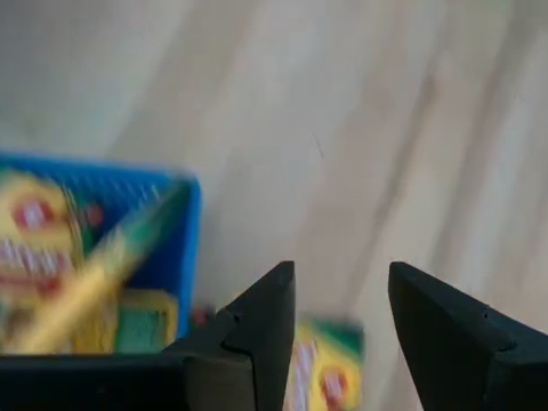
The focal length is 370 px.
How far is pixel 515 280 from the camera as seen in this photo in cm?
25.7

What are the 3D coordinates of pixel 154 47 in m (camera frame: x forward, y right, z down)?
(0.271, -0.084, -0.112)

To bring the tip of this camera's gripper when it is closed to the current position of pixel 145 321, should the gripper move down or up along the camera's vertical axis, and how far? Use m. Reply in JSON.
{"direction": "down", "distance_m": 0.040}

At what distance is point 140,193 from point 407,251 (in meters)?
0.18

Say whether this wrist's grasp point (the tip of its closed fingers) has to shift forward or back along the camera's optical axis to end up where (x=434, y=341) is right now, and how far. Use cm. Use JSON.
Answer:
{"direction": "back", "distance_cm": 3.4}

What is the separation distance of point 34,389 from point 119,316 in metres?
0.18

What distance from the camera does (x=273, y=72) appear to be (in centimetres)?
27.4

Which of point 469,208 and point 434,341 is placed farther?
point 469,208

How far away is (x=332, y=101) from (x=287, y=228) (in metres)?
0.10

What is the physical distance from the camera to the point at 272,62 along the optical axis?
10.84 inches

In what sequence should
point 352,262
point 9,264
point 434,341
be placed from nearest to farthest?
point 434,341 < point 9,264 < point 352,262

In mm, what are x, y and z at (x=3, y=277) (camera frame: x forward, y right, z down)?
(189, -129, 35)

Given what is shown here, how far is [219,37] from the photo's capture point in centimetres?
27.6

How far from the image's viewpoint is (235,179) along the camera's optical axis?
0.26 m

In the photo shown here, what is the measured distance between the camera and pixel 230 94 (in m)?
0.27

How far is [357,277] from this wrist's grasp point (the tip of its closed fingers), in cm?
15.1

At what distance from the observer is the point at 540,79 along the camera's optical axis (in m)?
0.29

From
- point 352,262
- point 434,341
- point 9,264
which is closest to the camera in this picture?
point 434,341

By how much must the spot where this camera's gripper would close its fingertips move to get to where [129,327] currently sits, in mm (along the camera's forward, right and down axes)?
(91, -95, 43)

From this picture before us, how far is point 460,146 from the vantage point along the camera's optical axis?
273mm

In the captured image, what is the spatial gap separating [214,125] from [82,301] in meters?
0.14

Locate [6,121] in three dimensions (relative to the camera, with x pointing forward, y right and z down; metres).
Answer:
(0.255, -0.171, -0.054)

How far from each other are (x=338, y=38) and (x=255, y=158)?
0.12 m

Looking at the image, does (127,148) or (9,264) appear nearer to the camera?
(9,264)

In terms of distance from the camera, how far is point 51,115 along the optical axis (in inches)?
10.13
